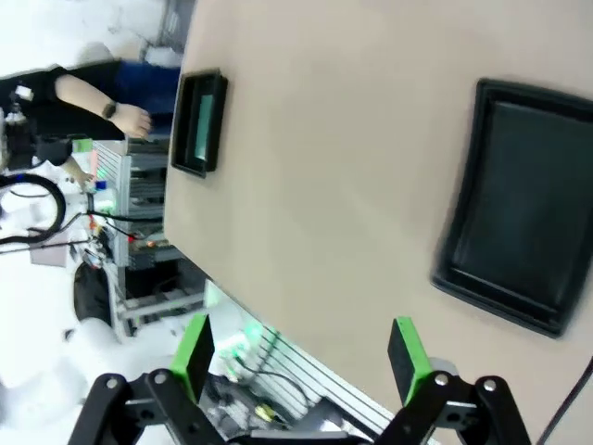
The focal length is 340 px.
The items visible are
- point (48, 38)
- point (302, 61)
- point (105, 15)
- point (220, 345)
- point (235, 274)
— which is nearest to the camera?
point (302, 61)

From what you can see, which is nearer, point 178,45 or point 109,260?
point 109,260

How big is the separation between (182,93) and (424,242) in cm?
51.9

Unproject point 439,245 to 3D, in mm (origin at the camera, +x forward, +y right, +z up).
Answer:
(305, 141, -15)

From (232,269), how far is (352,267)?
0.250 m

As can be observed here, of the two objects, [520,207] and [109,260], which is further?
[109,260]

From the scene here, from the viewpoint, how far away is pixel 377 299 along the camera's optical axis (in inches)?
14.23

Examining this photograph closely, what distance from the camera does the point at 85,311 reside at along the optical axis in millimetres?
1510

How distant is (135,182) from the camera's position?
2.159m

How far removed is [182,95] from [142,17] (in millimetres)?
2817

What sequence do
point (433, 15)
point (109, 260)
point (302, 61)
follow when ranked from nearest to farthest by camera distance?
point (433, 15), point (302, 61), point (109, 260)

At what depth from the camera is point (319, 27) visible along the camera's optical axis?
0.375m

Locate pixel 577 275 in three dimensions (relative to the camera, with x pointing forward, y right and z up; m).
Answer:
(0.199, 0.230, -0.037)

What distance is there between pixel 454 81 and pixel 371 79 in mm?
97

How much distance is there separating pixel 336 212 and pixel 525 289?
0.227 m

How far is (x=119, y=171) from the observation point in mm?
1470

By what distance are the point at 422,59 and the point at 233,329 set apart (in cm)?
68.8

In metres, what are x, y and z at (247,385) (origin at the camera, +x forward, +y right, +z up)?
(0.772, -0.122, -0.392)

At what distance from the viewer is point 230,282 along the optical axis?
1.853 ft

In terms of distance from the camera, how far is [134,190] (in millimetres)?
2114

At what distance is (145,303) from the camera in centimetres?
248.1

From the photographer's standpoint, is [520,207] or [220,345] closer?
[520,207]

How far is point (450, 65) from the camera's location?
270 millimetres
